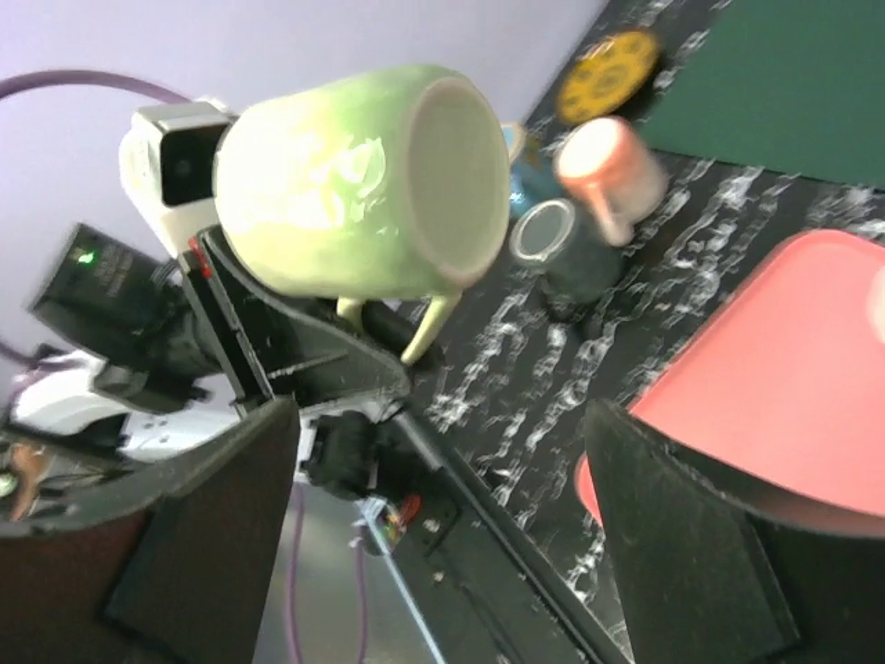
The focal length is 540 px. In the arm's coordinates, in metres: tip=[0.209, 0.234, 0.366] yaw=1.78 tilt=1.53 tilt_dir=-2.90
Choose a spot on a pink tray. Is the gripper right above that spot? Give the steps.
Pink tray: at (776, 390)
Going straight down, the gripper lands at: (809, 600)
Error right in the image: about 0.032 m (measured parallel to the ground, though from here the point appears left of the landing spot)
Error up in the image: about 0.146 m
Image right, in the arm's axes = (cos(yaw), sin(yaw)) = (cos(1.78), sin(1.78)) = (-0.208, 0.978)
Image up, in the arm's axes = (-sin(yaw), cos(yaw)) = (-0.978, -0.208)
Move = error right * image right + error up * image up = 0.032 * (-0.208, 0.978) + 0.146 * (-0.978, -0.208) = (-0.149, 0.001) m
New position = tip + move = (0.209, 0.234) + (-0.149, 0.001) = (0.060, 0.235) m
Distance to move = sqrt((-0.149)^2 + 0.001^2) = 0.149 m
Lined up (within 0.02 m)? 0.149 >= 0.02, so no
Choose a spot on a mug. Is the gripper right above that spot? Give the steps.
Mug: at (364, 186)
Going straight down, the gripper lands at: (809, 600)
Error right in the image: about -0.001 m
Error up in the image: about 0.065 m
Image right, in the arm's axes = (cos(yaw), sin(yaw)) = (cos(1.78), sin(1.78)) = (-0.208, 0.978)
Image up, in the arm's axes = (-sin(yaw), cos(yaw)) = (-0.978, -0.208)
Move = error right * image right + error up * image up = -0.001 * (-0.208, 0.978) + 0.065 * (-0.978, -0.208) = (-0.063, -0.014) m
New position = tip + move = (0.209, 0.234) + (-0.063, -0.014) = (0.146, 0.220) m
Distance to move = sqrt((-0.063)^2 + (-0.014)^2) = 0.065 m
Lined up (within 0.02 m)? 0.065 >= 0.02, so no
